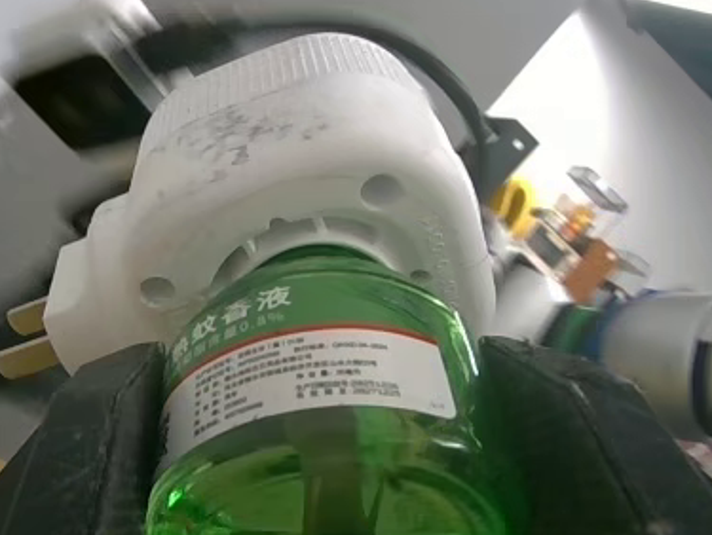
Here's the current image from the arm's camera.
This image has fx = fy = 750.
Is the surface at (202,427) less than 44 millimeters out from the lens?
no

Say how far the surface at (202,427) is from the surface at (308,245). Roughly is fine.
34 millimeters

hey which is further back, the surface at (308,245) or the surface at (73,452)
the surface at (308,245)

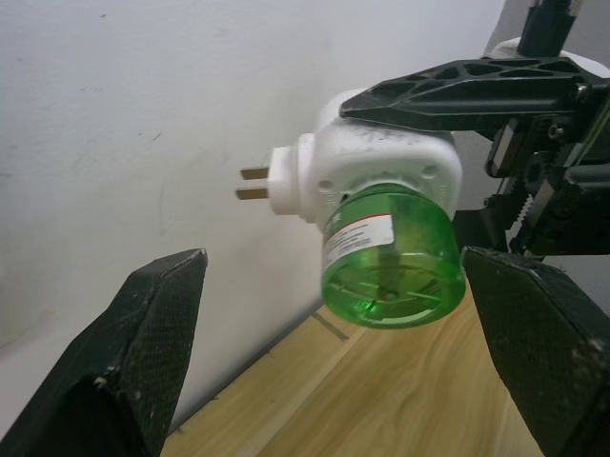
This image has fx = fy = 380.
Is the surface at (36,206) less than 100 millimeters out from the lens?
no

Say how far the surface at (36,206) is from the surface at (23,364). Roughly is fine.
77 millimeters

hey which is further back, the surface at (503,376) or the surface at (341,106)
the surface at (341,106)

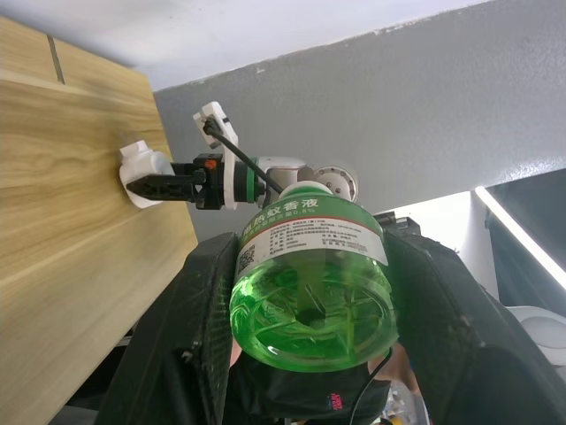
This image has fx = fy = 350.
Is the surface at (534,26) less than 2000 millimeters out from the lens?
yes

Say how far the surface at (397,273) is from the surface at (528,171). Roughly is fine.
970 millimeters

hey which is further back, the surface at (187,283) or the surface at (276,105)
the surface at (276,105)

